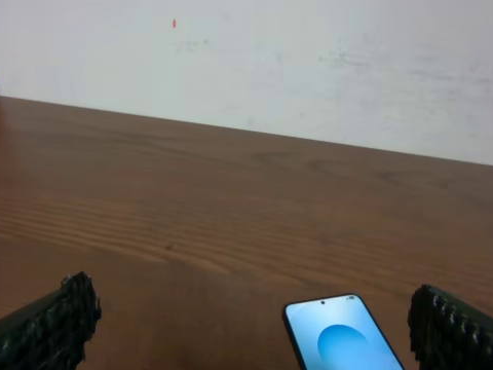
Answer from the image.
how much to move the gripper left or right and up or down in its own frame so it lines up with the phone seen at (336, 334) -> Right: 6.7 centimeters, down: 15.2 centimeters
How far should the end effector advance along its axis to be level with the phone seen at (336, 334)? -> Roughly 11.6 centimeters
